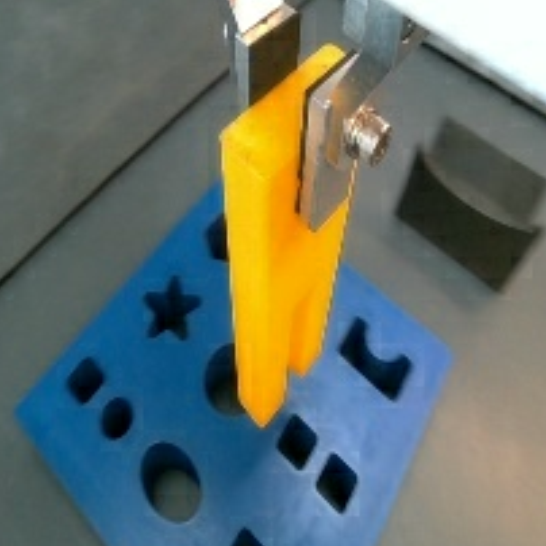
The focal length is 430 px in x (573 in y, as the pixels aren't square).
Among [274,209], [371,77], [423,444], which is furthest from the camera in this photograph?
[423,444]

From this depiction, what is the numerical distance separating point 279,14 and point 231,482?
22.0 cm

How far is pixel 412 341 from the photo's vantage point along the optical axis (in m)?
0.33

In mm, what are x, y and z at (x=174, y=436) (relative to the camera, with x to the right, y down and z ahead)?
(-67, 83, 286)

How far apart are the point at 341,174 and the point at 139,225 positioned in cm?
32.3

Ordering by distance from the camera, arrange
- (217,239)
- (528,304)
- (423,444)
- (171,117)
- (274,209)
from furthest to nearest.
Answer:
(171,117)
(528,304)
(217,239)
(423,444)
(274,209)

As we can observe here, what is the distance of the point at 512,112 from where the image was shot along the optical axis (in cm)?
53.2

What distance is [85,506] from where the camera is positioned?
10.40 inches

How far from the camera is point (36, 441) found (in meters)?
0.28

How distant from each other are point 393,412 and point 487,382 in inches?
4.86

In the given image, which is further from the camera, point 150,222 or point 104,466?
point 150,222

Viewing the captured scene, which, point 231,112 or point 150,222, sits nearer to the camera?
point 150,222

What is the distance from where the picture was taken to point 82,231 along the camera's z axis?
413 mm

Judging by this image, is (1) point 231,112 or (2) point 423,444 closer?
(2) point 423,444

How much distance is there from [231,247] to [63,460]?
0.19 m

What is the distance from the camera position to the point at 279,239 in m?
0.15

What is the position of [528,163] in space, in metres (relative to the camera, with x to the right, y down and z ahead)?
(0.298, -0.096, 0.494)

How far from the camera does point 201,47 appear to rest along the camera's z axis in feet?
1.62

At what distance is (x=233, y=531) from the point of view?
0.26m

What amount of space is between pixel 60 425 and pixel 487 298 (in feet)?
1.24

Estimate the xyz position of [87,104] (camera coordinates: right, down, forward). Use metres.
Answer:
(-0.187, -0.128, 0.419)

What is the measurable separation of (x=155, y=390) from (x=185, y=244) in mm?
98

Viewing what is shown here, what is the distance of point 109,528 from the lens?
0.852 feet
